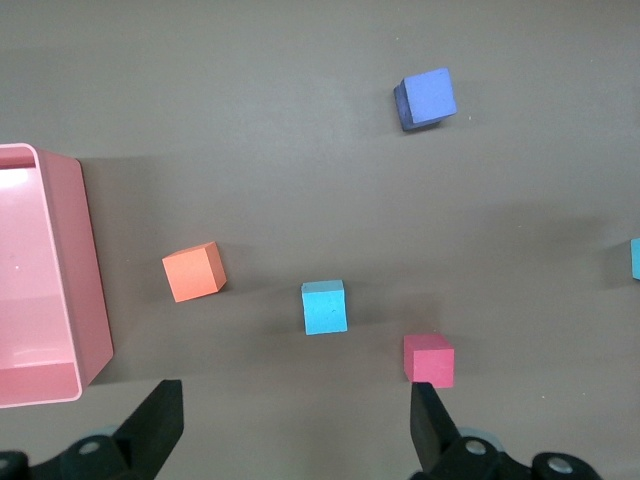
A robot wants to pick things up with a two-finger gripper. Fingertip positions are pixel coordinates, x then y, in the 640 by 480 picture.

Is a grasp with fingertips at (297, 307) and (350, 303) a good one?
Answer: Yes

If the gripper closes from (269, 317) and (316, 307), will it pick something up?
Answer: No

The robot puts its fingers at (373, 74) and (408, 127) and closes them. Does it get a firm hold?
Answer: No

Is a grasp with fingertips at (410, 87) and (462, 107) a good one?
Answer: No

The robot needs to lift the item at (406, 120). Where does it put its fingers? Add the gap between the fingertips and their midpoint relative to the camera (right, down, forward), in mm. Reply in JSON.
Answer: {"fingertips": [[392, 111], [454, 88]], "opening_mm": 89, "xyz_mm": [135, -194, 520]}

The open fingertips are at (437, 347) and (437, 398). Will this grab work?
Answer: No

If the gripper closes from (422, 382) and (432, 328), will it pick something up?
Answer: Yes

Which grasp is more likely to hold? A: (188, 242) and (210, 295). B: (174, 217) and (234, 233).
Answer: A

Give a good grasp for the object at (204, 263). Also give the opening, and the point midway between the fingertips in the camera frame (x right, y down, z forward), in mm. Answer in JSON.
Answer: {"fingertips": [[186, 242], [203, 298]], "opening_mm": 83, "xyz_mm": [-180, 37, 544]}

